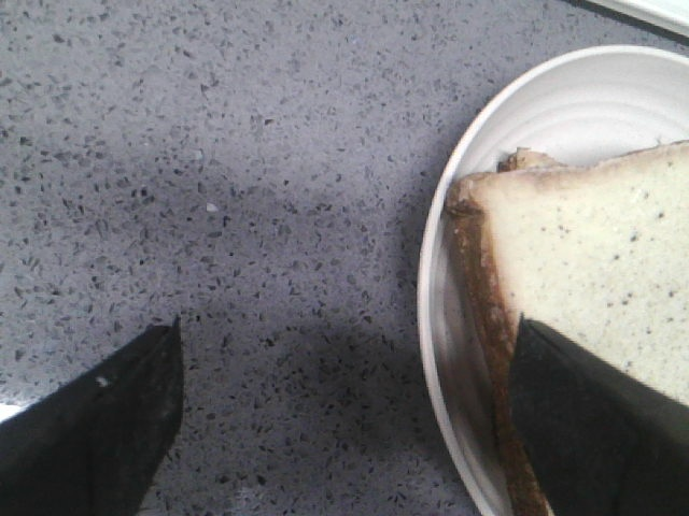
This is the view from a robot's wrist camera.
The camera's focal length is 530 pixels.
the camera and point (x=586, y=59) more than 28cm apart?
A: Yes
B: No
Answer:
B
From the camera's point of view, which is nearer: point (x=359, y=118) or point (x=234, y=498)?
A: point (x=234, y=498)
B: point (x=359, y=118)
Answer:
A
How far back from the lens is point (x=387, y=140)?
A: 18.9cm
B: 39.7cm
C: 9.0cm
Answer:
A
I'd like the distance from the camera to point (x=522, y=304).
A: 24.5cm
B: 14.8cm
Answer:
B
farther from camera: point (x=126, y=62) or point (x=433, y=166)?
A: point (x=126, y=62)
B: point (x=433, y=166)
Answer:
B
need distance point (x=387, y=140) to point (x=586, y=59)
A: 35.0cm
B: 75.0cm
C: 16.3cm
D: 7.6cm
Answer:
D
